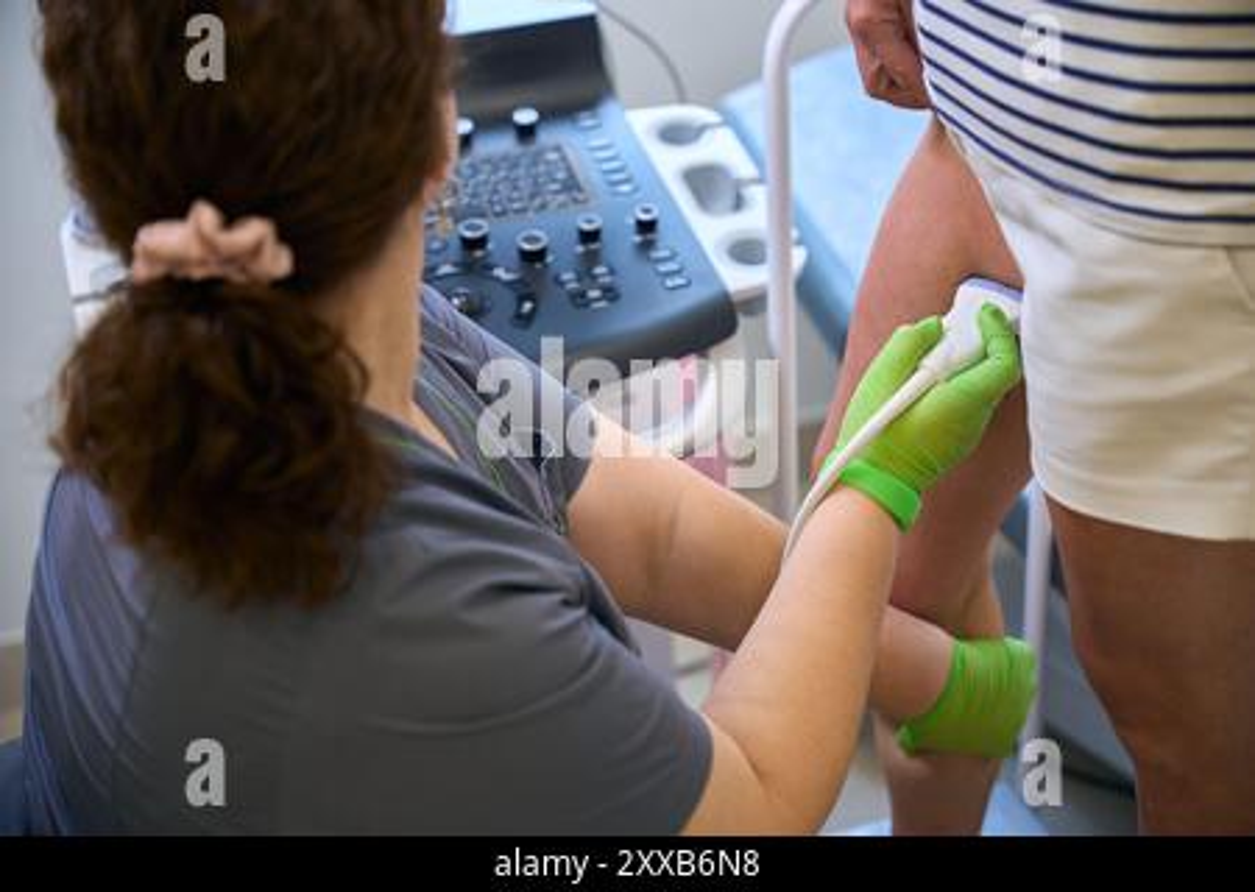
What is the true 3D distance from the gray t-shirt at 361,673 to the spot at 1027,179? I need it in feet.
1.8 ft
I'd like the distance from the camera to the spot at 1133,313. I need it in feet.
5.6 ft
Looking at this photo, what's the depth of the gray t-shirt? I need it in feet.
5.1 ft
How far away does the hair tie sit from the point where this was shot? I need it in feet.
5.0 ft
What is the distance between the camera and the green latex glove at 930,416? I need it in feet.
6.0 ft
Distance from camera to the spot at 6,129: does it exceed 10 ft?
No
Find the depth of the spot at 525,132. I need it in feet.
7.9 ft
